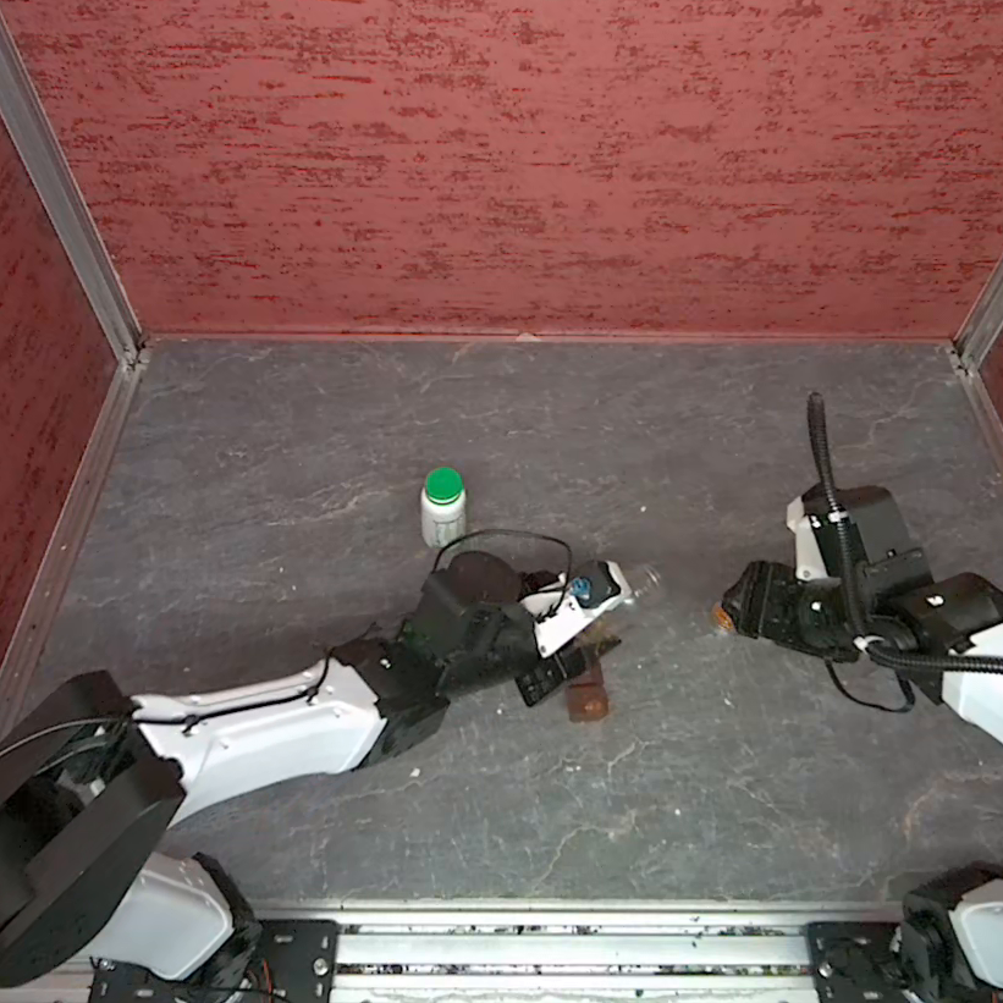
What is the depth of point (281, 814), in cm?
84.5
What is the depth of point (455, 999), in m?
0.748
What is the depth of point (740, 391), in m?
1.186
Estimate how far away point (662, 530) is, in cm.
105.4
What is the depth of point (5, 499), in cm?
100.0
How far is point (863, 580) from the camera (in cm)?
64.4
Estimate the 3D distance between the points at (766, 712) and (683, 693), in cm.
8.5
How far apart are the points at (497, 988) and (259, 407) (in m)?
0.729
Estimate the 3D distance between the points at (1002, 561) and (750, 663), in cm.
33.7
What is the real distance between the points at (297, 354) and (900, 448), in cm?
81.2
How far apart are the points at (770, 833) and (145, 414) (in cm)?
89.6
